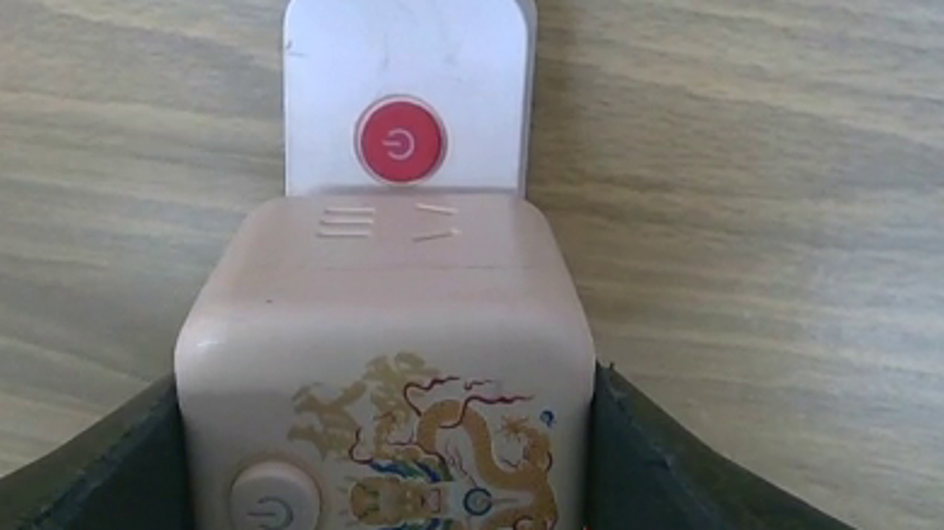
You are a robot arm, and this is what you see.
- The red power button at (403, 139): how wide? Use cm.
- 1.5cm
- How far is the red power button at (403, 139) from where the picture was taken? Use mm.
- 169mm
